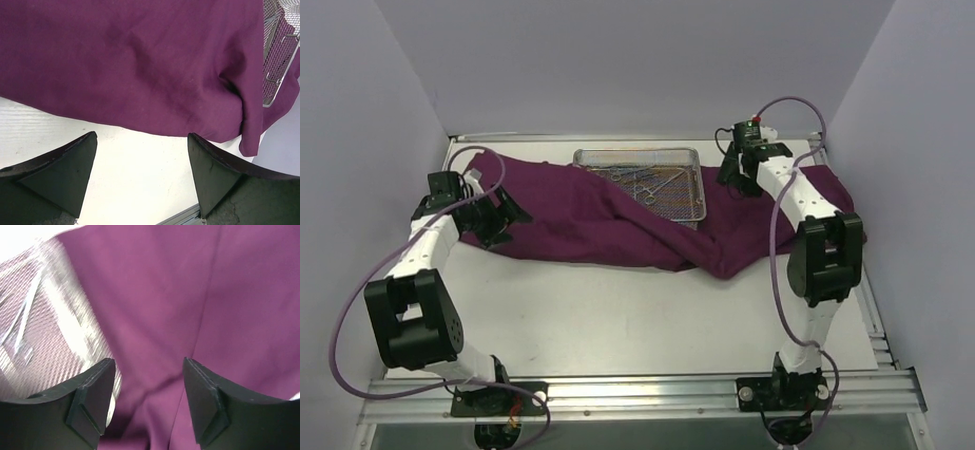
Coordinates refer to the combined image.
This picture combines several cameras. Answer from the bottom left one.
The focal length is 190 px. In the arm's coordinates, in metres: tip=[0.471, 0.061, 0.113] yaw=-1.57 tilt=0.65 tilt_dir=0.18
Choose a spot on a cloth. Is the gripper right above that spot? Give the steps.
Cloth: pixel (187, 304)
Where the gripper would land: (157, 333)
Gap right in the image ≈ 0.039 m
Gap up in the image ≈ 0.038 m
Image right, in the arm's axes = (cos(yaw), sin(yaw)) = (cos(-1.57), sin(-1.57)) = (0.001, -1.000)
Image up, in the arm's axes = (-sin(yaw), cos(yaw)) = (1.000, 0.001)
Move = gap right · image right + gap up · image up = 0.039 · (0.001, -1.000) + 0.038 · (1.000, 0.001) = (0.038, -0.039) m
Target = tip + move = (0.471, 0.061) + (0.038, -0.039) = (0.509, 0.022) m
Length of the move = √(0.038² + (-0.039)²) = 0.054 m
Lined up (within 0.02 m)? 0.054 ≥ 0.02, so no
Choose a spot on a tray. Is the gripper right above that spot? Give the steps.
Tray: pixel (42, 332)
Where the gripper would land: (157, 333)
Gap right in the image ≈ -0.168 m
Gap up in the image ≈ -0.004 m
Image right, in the arm's axes = (cos(yaw), sin(yaw)) = (cos(-1.57), sin(-1.57)) = (0.001, -1.000)
Image up, in the arm's axes = (-sin(yaw), cos(yaw)) = (1.000, 0.001)
Move = gap right · image right + gap up · image up = -0.168 · (0.001, -1.000) + (-0.004) · (1.000, 0.001) = (-0.004, 0.168) m
Target = tip + move = (0.471, 0.061) + (-0.004, 0.168) = (0.467, 0.229) m
Length of the move = √((-0.004)² + 0.168²) = 0.168 m
Lined up (within 0.02 m)? 0.168 ≥ 0.02, so no
